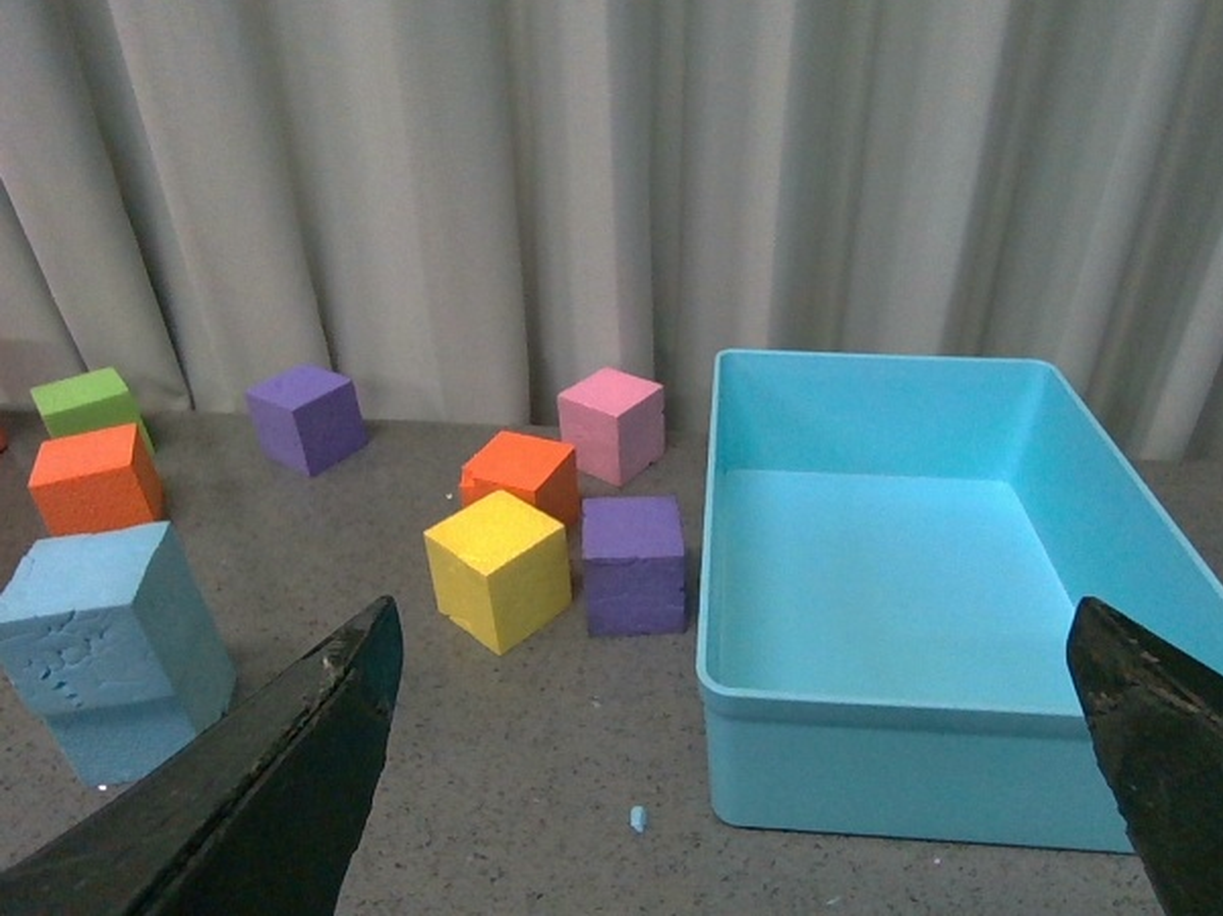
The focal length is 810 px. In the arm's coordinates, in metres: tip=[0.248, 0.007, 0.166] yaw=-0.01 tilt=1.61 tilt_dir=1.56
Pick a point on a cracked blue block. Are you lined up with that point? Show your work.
Cracked blue block: pixel (114, 656)
Going straight down, the gripper lands: below the image
Error right in the image ≈ -0.253 m
Error up in the image ≈ 0.191 m
Image right, in the arm's axes = (cos(yaw), sin(yaw)) = (cos(-0.01), sin(-0.01)) = (1.000, -0.010)
Image up, in the arm's axes = (-sin(yaw), cos(yaw)) = (0.010, 1.000)
Move = error right × image right + error up × image up = -0.253 × (1.000, -0.010) + 0.191 × (0.010, 1.000) = (-0.251, 0.194) m
New position = tip + move = (0.248, 0.007) + (-0.251, 0.194) = (-0.003, 0.201) m
Length of the move = √((-0.251)² + 0.194²) = 0.317 m
Lined up (within 0.02 m)? 0.317 ≥ 0.02, so no
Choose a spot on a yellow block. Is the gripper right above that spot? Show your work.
Yellow block: pixel (499, 554)
Going straight down, the gripper lands: below the image
Error right in the image ≈ -0.100 m
Error up in the image ≈ 0.291 m
Image right, in the arm's axes = (cos(yaw), sin(yaw)) = (cos(-0.01), sin(-0.01)) = (1.000, -0.010)
Image up, in the arm's axes = (-sin(yaw), cos(yaw)) = (0.010, 1.000)
Move = error right × image right + error up × image up = -0.100 × (1.000, -0.010) + 0.291 × (0.010, 1.000) = (-0.097, 0.292) m
New position = tip + move = (0.248, 0.007) + (-0.097, 0.292) = (0.151, 0.299) m
Length of the move = √((-0.097)² + 0.292²) = 0.308 m
Lined up (within 0.02 m)? 0.308 ≥ 0.02, so no
